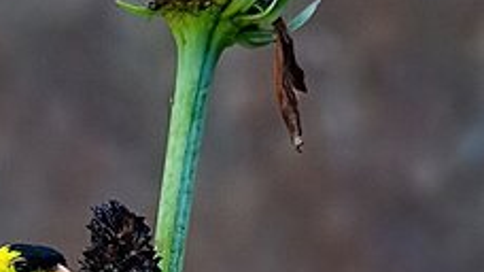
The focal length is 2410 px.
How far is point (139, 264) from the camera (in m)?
0.538
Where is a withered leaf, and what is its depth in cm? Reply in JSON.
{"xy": [287, 81], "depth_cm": 58.2}
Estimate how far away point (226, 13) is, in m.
0.582
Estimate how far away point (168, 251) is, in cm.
55.9
